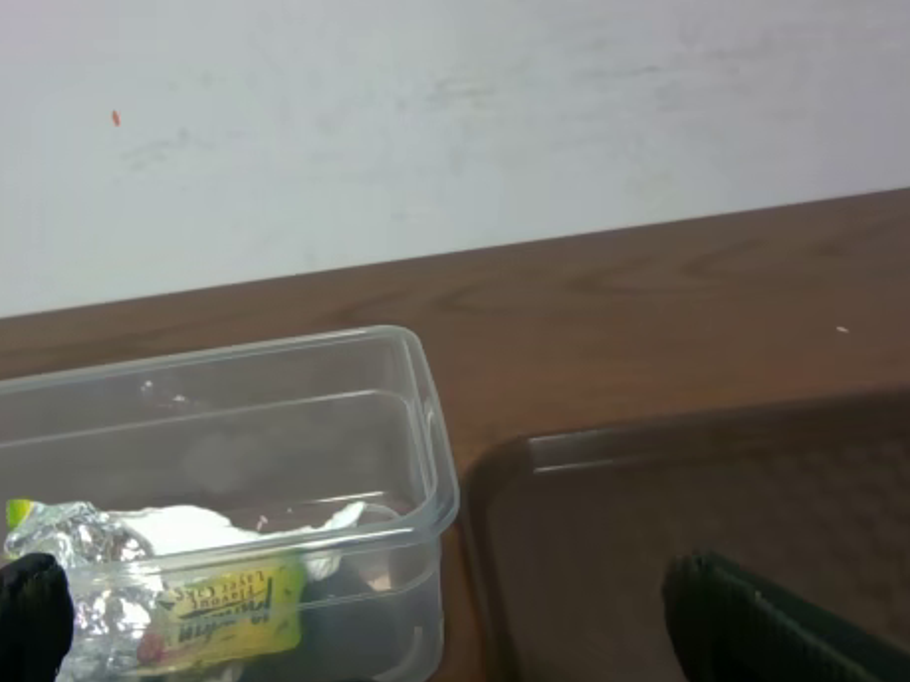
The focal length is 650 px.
Prompt: Would the gripper have to move left or right to meet the brown tray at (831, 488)? Tell me briefly.
Response: right

Prompt: In gripper-forward terms, how far away is the brown tray from the tips? Tell me briefly.
Response: About 17.5 centimeters, forward only.

